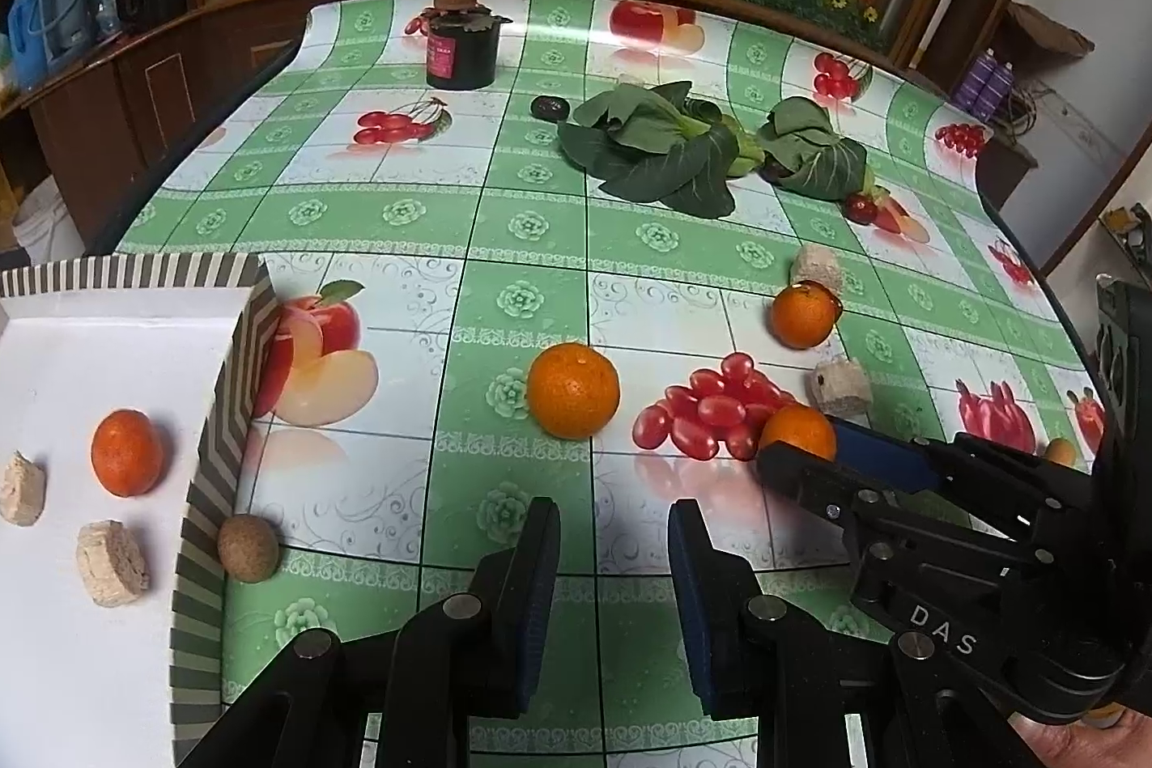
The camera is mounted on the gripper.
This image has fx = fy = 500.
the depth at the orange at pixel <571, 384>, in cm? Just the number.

16.7

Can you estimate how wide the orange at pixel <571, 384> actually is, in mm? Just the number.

33

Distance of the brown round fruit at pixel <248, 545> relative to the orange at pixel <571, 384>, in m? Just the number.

0.122

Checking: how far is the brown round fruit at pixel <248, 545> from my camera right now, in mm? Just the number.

122

